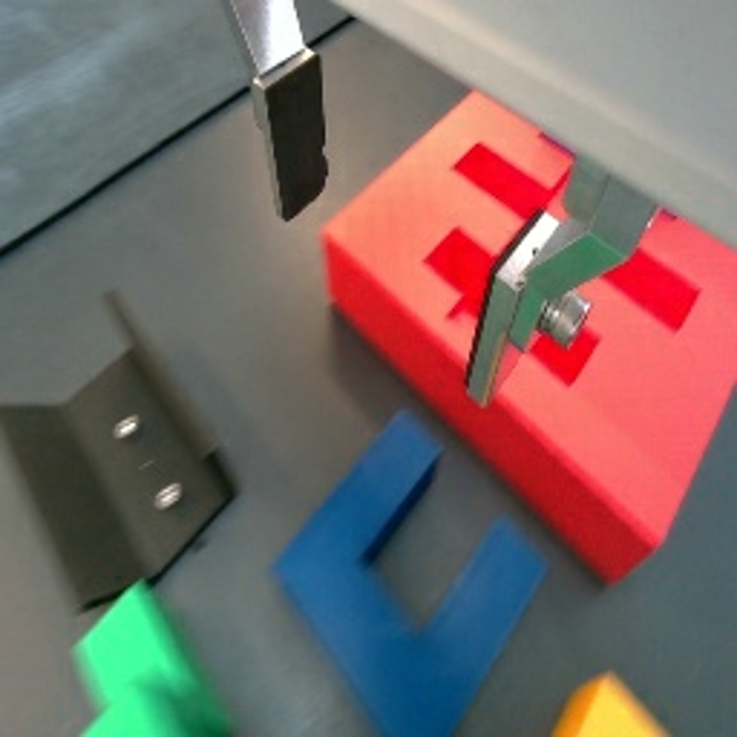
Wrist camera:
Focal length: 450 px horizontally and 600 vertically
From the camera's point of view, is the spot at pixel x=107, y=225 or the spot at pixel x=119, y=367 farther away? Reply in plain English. Probably the spot at pixel x=107, y=225.
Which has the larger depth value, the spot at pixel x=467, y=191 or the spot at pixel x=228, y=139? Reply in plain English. It's the spot at pixel x=228, y=139.
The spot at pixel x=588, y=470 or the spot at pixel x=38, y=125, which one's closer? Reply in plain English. The spot at pixel x=588, y=470, it seems.
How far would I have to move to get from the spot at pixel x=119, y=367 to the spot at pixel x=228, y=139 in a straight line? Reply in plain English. I get 207 millimetres.
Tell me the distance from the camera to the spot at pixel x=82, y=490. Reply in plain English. Around 260 millimetres.
